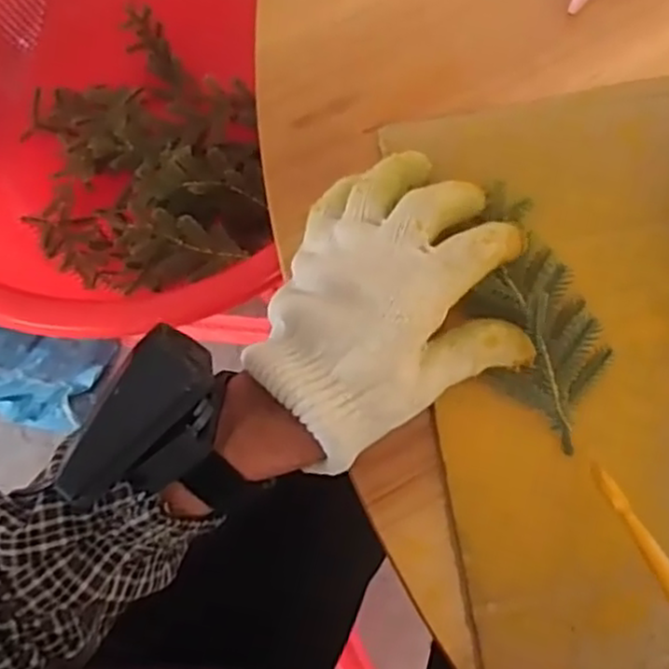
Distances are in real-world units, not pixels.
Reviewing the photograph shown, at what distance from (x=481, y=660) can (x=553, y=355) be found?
0.13 metres

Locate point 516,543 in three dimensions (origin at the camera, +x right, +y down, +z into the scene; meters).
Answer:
(0.083, 0.092, 0.323)

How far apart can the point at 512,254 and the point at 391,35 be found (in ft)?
0.50

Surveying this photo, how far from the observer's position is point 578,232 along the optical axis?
343 mm

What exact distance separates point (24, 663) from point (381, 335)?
19.6 centimetres

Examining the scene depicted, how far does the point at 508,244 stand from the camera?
31.0 centimetres

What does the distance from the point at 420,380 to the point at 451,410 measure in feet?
0.12

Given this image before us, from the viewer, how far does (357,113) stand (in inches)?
14.57

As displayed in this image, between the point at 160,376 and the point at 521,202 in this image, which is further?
the point at 521,202

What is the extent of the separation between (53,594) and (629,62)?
0.37 metres

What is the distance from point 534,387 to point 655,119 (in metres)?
0.16

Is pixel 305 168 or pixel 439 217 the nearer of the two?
pixel 439 217

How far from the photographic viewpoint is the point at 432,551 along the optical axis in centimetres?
33.0

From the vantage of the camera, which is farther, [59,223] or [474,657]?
[59,223]

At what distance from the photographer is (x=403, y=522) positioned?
33.3cm

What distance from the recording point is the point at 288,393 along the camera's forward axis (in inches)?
11.62

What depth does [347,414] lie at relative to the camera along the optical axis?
0.29 m

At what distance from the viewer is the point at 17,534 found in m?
0.30

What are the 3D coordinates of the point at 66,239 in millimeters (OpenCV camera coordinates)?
(-230, -86, 646)

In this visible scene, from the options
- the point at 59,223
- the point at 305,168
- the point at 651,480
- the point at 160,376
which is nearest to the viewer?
the point at 160,376

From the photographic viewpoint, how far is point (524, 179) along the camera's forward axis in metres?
0.35

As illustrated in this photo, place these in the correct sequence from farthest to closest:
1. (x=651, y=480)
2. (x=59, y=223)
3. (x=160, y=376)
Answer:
(x=59, y=223) → (x=651, y=480) → (x=160, y=376)

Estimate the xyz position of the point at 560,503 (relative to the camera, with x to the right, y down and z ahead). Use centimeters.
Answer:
(10.4, 7.6, 32.2)
